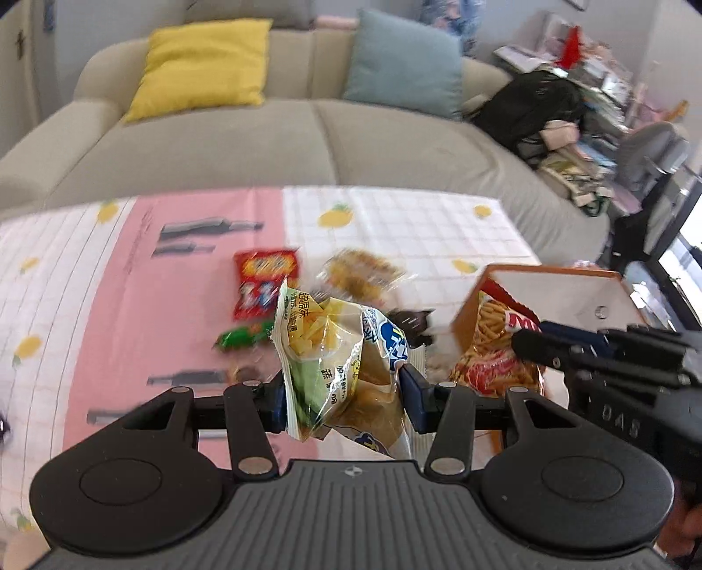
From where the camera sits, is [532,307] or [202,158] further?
[202,158]

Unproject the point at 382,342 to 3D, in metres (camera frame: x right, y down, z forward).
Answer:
(0.013, 0.021, 0.138)

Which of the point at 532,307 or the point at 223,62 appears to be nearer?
the point at 532,307

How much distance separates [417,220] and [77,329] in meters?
0.58

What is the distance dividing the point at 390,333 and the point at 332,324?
0.03 meters

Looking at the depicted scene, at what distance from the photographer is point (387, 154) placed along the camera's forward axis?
0.74 metres

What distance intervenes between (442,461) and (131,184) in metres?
0.72

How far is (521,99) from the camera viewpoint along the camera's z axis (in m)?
0.91

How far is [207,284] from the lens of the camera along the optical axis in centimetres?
40.3

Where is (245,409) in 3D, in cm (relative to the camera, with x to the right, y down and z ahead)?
(-3.0, 3.2, 8.3)

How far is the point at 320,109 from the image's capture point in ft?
2.99

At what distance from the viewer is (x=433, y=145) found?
822 mm

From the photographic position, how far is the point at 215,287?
1.322ft

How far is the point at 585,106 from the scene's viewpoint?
861mm

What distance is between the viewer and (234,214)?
50.9 centimetres

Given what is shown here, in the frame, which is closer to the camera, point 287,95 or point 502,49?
point 287,95

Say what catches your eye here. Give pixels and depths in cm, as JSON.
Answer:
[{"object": "green sausage", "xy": [241, 335], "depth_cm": 34.1}, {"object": "orange box", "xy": [566, 298], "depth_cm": 43.1}, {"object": "chips bag", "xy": [338, 350], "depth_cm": 12.4}, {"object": "red packet", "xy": [263, 285], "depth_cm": 38.7}, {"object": "grey sofa", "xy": [263, 145], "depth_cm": 67.9}]

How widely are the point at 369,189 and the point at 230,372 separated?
0.45 meters
